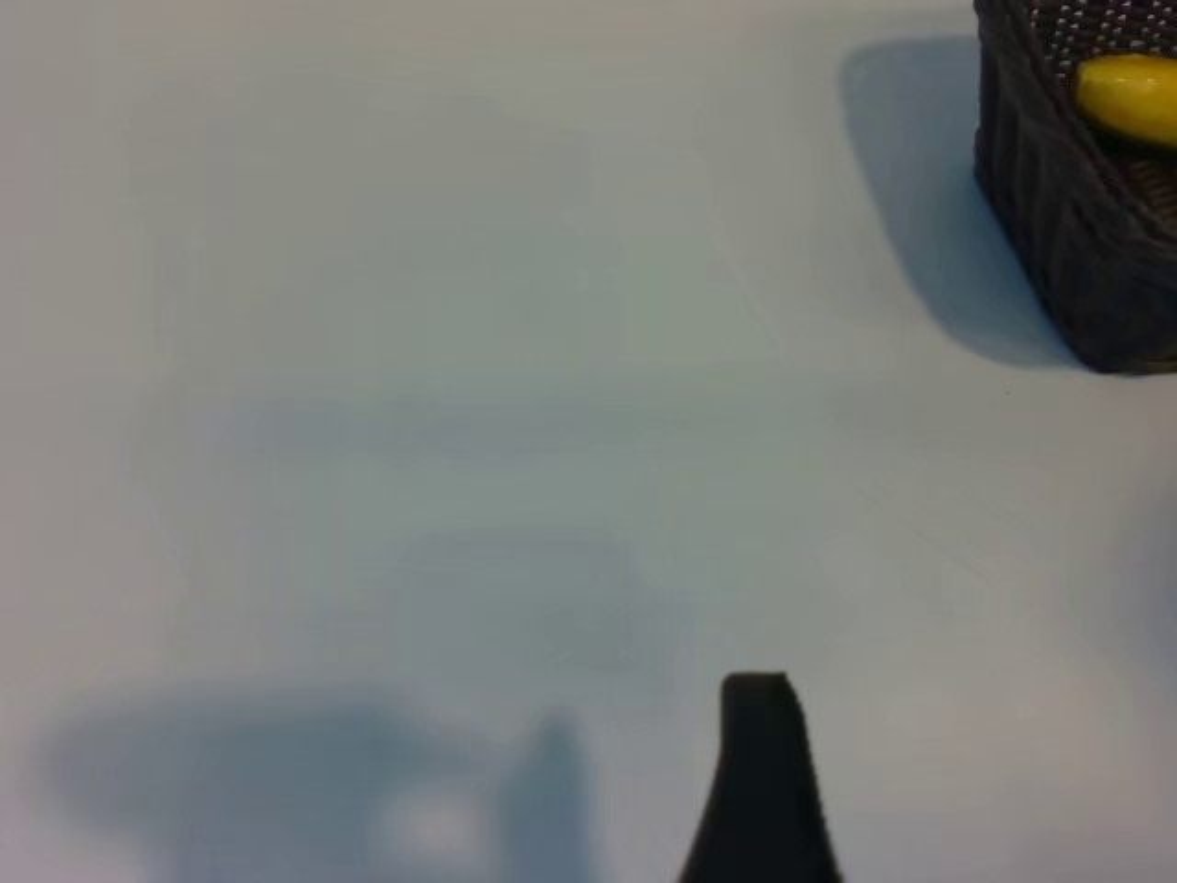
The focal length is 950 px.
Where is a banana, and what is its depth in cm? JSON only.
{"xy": [1130, 94], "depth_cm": 38.2}
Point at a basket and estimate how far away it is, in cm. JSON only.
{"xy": [1067, 240], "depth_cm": 33.3}
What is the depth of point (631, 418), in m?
0.333
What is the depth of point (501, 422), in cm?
32.9
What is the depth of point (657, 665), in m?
0.286
